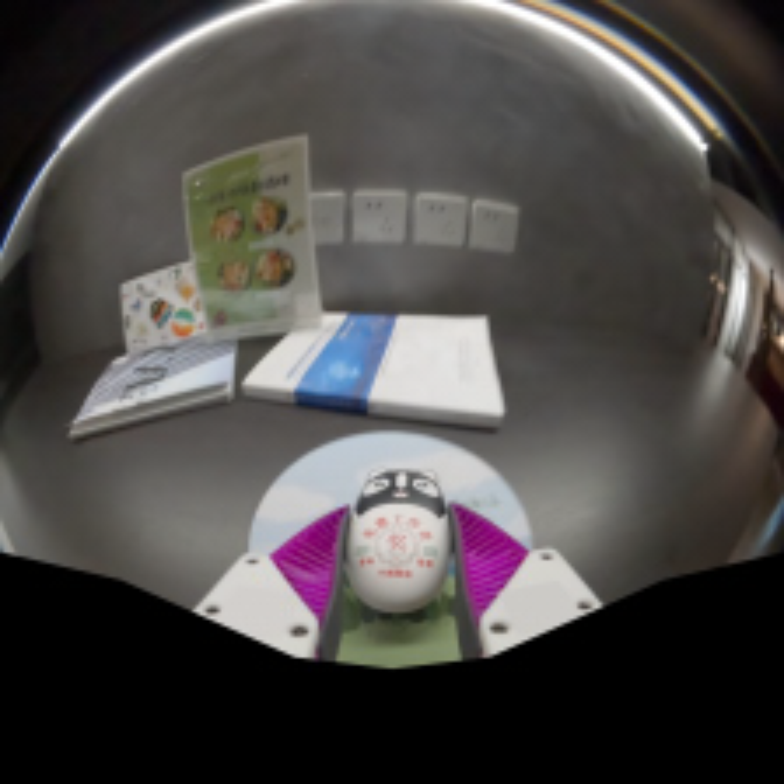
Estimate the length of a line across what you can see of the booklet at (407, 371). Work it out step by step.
Physical size ≈ 30.5 cm
Edge pixels: (253, 371), (495, 371)
Size in the image = 495 − 253 = 242 px
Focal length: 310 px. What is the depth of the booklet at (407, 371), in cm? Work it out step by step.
Distance from the camera = focal length × physical size ÷ size in the image = 310 × 30.5 ÷ 242 = 39.1 cm
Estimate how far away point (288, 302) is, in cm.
44.7
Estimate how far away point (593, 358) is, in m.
0.479
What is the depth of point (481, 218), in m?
0.461
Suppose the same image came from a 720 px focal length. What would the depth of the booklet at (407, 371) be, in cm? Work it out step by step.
Distance from the camera = focal length × physical size ÷ size in the image = 720 × 30.5 ÷ 242 = 90.7 cm
